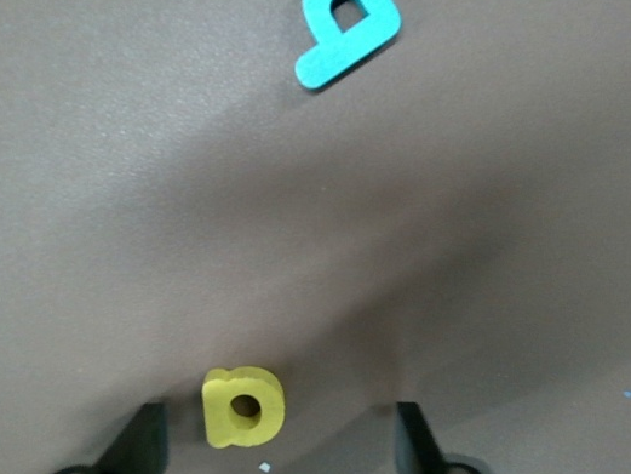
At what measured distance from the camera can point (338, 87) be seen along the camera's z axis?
13.4 centimetres

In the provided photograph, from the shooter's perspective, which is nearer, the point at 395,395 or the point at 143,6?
the point at 143,6

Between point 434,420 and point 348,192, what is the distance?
8.2cm

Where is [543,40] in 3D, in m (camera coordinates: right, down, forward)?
(0.065, -0.056, 0.134)

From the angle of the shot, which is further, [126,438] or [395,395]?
[395,395]

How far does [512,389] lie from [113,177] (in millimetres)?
143

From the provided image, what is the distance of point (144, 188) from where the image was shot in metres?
0.136

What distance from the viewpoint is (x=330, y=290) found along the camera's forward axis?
0.476 feet

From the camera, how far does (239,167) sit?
136 millimetres

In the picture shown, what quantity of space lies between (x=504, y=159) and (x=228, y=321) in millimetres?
97

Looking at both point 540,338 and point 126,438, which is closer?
point 126,438

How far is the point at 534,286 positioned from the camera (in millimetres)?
149

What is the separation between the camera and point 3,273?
0.453 feet

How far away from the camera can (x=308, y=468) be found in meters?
0.157

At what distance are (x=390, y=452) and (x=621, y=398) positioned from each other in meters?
0.081

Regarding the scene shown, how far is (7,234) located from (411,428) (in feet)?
0.427

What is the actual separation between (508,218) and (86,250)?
128 mm

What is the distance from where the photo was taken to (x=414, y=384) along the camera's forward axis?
0.153 metres

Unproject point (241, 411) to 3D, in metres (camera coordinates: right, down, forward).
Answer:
(-0.024, 0.057, 0.151)

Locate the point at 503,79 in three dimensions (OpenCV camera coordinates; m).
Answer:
(0.054, -0.045, 0.136)

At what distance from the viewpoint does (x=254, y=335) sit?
0.147 m
